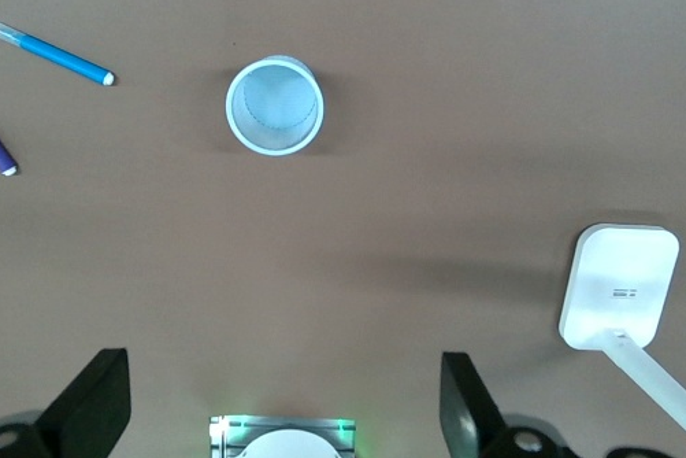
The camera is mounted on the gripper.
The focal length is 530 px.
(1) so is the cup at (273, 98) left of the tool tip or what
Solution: yes
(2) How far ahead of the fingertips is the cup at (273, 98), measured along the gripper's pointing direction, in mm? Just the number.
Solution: 418
